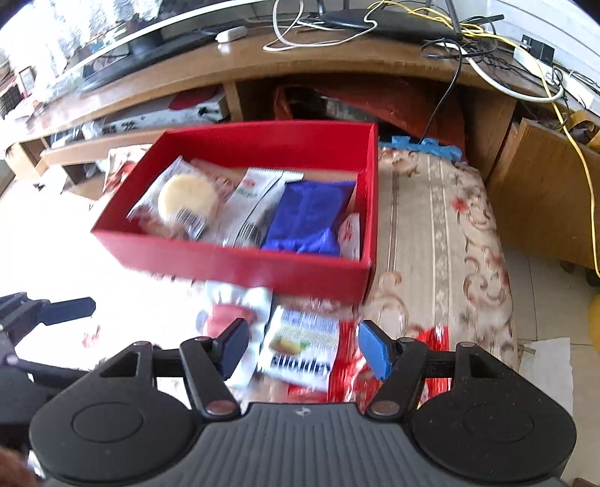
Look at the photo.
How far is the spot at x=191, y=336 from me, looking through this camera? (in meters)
0.239

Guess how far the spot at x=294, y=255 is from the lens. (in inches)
7.6

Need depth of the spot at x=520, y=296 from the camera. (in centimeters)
47.0

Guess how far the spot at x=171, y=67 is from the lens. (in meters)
0.355

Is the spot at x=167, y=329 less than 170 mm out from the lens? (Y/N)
N

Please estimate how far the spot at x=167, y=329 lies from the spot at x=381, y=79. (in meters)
0.458

